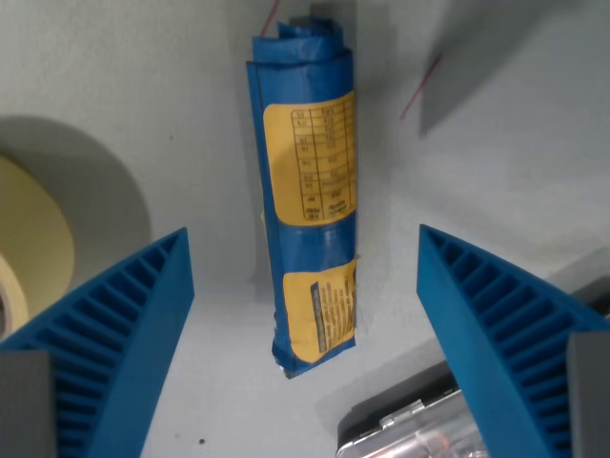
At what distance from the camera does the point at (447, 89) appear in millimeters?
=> About 233 mm
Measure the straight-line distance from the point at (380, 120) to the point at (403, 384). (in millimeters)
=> About 142 mm
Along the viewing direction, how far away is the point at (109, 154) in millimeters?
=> About 248 mm
